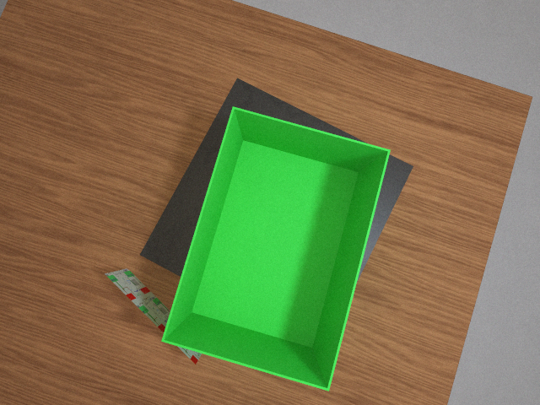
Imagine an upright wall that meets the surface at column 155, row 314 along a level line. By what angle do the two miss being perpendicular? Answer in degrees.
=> Roughly 90°.
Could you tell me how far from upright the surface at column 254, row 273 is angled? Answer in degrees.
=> Roughly 90°.
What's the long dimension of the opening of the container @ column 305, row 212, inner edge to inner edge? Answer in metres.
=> Roughly 0.25 metres.
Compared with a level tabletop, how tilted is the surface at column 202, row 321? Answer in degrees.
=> Roughly 90°.
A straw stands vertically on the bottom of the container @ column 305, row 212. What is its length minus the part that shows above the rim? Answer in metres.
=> Roughly 0.12 metres.
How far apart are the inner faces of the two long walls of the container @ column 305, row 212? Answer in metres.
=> Roughly 0.17 metres.
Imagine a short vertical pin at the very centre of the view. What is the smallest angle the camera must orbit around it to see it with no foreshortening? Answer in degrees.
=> Roughly 85°.
